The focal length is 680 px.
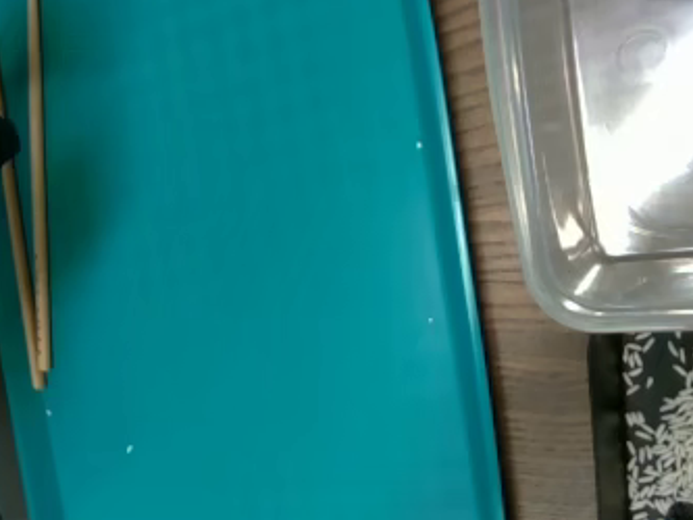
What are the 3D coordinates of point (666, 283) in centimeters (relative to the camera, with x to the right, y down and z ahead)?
(12.4, 0.9, 26.3)

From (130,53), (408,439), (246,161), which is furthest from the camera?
(130,53)

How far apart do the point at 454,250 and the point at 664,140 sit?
0.095 meters

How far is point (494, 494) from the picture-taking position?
29.7 cm

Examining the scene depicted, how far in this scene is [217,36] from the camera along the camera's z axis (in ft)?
1.149

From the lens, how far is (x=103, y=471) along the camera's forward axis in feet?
1.325

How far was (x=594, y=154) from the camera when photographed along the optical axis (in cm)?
28.0

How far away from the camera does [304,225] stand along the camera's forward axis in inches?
13.27

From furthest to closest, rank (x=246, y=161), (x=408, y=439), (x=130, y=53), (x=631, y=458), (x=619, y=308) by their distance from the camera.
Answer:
(x=130, y=53) → (x=246, y=161) → (x=408, y=439) → (x=631, y=458) → (x=619, y=308)

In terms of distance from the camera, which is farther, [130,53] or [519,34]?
[130,53]

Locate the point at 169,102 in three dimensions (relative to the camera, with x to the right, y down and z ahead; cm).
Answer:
(-9.5, -8.4, 36.5)

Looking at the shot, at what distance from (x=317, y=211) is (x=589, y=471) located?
17.1 cm

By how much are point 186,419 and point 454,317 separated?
168 millimetres

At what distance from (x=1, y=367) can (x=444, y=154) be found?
321 mm

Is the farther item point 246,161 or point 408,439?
point 246,161

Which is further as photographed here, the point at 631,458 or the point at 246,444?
the point at 246,444

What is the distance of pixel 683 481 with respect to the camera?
27.1 centimetres

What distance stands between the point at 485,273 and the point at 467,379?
0.161 ft

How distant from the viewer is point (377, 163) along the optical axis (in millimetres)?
319

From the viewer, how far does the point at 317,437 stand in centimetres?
34.1

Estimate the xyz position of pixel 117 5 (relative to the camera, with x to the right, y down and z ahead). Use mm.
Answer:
(-127, -141, 376)

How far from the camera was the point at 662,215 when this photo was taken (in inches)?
10.68

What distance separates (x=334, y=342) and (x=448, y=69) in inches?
5.45
